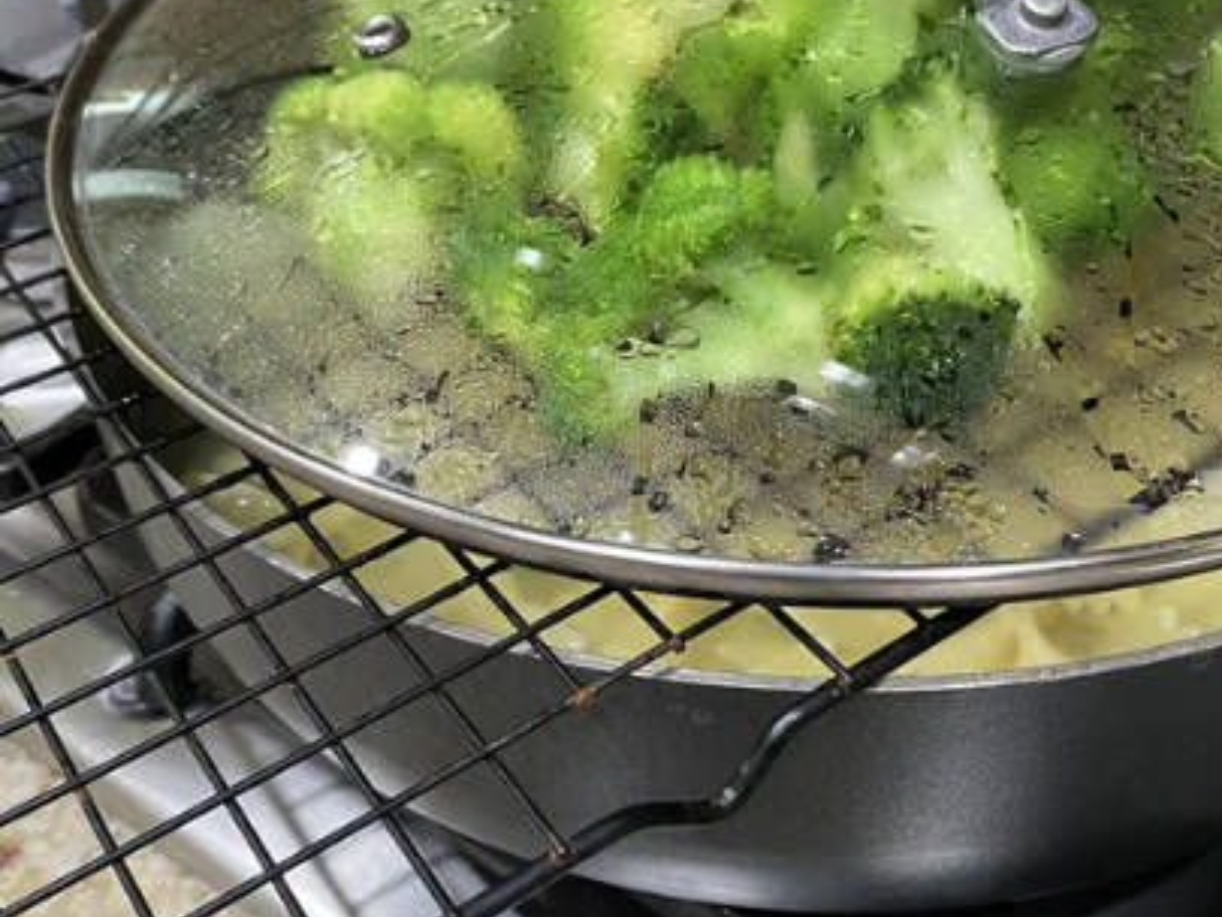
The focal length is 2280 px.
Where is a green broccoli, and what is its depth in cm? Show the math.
Position in the image: (930, 254)
Edge pixels: (927, 67), (936, 423)
Span in pixels = sqrt((936 - 927)^2 + (423 - 67)^2) = 356 px
Physical span ≈ 6.1 cm
Depth = focal length * physical span / span in pixels = 2280 * 6.1 / 356 = 39.1 cm
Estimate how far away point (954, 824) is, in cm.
38.4
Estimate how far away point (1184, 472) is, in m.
0.37
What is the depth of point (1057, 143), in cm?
40.4
